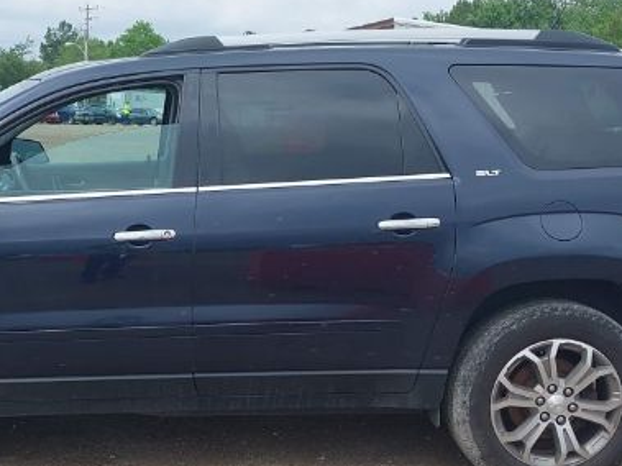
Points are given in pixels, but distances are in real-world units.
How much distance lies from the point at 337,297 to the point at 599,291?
3.68 feet

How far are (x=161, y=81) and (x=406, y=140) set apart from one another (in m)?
1.03

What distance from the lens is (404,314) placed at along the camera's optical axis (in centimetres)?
449

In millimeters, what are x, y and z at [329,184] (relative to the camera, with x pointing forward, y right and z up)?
(4511, 69, 193)

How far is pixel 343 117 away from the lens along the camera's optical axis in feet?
15.2

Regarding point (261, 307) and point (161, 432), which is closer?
point (261, 307)

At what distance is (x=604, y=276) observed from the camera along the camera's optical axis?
182 inches

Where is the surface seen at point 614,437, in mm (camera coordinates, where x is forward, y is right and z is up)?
(4575, 1181, -802)

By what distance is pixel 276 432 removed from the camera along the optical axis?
5272 millimetres

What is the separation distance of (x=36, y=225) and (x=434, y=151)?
63.7 inches

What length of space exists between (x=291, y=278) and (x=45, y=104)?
1237 millimetres

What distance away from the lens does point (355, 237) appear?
175 inches

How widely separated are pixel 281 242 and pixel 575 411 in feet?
4.40

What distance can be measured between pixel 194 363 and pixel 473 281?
1.14m

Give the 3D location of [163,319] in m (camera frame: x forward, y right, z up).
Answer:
(4.34, -0.57, -0.34)

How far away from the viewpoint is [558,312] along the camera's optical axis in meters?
4.55

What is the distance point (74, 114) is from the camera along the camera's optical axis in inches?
181

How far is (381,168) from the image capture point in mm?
4583

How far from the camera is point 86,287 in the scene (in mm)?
4291

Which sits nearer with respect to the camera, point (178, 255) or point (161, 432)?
point (178, 255)
